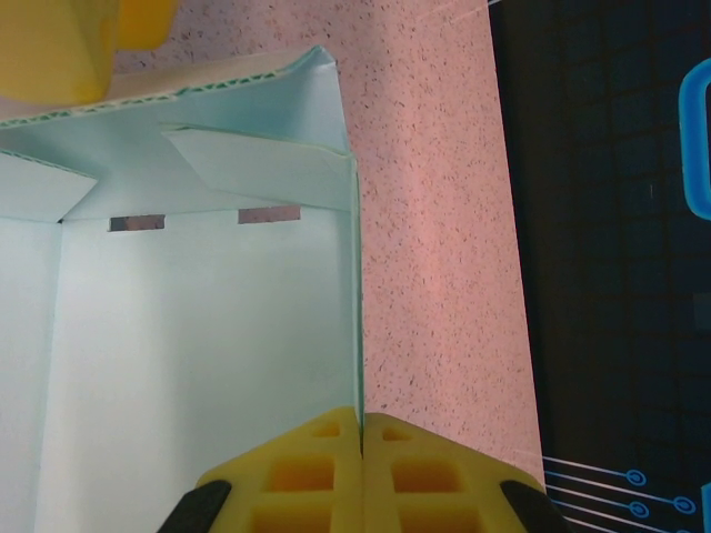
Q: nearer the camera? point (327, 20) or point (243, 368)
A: The closer one is point (243, 368).
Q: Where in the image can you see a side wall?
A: (200, 333)
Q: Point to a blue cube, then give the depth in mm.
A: I don't see a blue cube.
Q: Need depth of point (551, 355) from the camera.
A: It's about 481 mm away.
